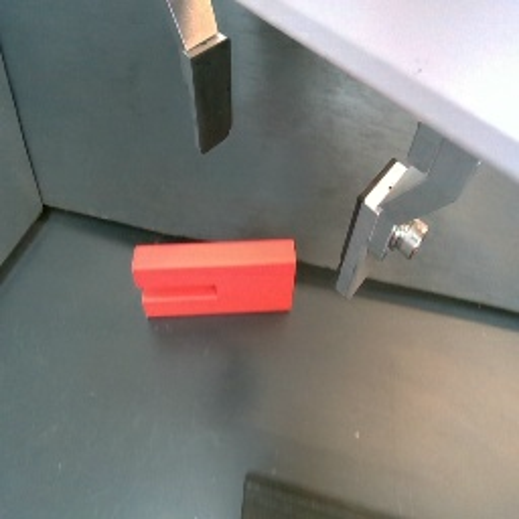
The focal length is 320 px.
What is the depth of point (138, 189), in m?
0.248
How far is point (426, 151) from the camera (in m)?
0.092
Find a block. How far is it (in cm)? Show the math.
Pixel: (215, 280)
Edge pixels: (135, 281), (295, 274)
Size in the image = sqrt((295 - 135)^2 + (281 - 274)^2) = 160 px
Real size ≈ 9.9 cm
Distance from the camera = focal length * real size / size in the image = 320 * 9.9 / 160 = 19.8 cm
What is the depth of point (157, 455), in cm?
17.6
